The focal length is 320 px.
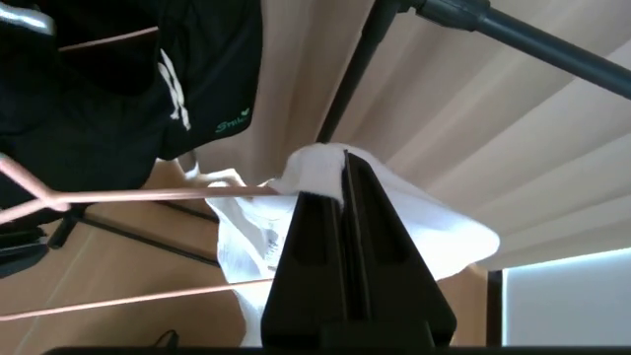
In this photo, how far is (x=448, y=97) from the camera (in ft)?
2.24

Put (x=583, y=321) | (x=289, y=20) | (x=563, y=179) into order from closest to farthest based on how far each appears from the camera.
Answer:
(x=289, y=20), (x=563, y=179), (x=583, y=321)

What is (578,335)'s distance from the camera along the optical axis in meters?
1.02

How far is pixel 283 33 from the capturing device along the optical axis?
2.224 feet

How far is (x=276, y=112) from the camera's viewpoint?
3.113ft

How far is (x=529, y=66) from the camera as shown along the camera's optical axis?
57.5 cm

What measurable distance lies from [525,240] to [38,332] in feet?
5.53

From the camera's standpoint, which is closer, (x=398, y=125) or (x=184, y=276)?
(x=398, y=125)

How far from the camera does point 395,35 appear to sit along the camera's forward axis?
61.7 centimetres

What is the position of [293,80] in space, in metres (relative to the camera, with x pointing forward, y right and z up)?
(0.822, -0.056, 0.252)

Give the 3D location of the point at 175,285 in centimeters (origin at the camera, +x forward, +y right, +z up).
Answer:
(118.7, -52.3, -40.0)

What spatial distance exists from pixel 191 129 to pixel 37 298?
965 mm

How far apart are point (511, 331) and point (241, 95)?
135.3 centimetres

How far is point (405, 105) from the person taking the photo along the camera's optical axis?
770mm

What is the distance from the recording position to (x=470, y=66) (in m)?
0.61

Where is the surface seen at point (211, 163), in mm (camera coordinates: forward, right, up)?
(1299, -421, 62)

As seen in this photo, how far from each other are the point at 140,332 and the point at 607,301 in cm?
152.4

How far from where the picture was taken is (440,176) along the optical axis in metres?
0.94

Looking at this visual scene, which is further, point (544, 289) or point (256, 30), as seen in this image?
point (544, 289)

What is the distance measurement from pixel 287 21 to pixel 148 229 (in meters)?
1.00

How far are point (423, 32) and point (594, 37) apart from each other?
10.44 inches

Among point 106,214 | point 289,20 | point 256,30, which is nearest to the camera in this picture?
point 256,30
